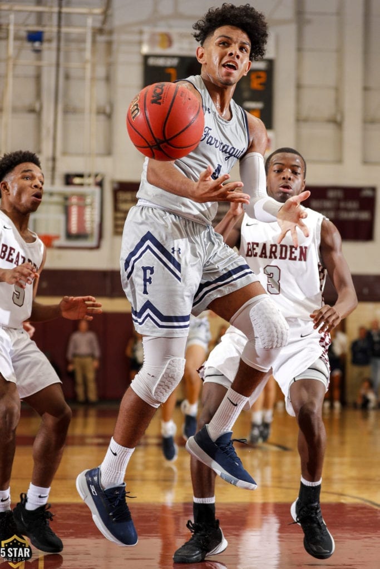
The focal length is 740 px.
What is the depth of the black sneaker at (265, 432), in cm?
908.6
